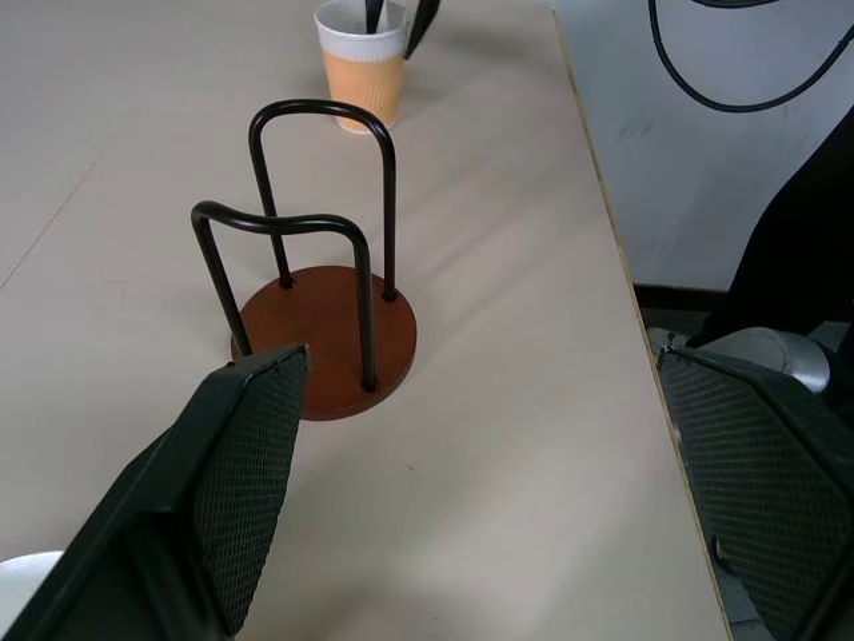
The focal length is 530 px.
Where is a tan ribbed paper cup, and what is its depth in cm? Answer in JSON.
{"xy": [363, 63], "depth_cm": 39.6}
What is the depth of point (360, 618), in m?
0.222
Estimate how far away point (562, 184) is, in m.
0.403
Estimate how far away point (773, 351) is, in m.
0.418
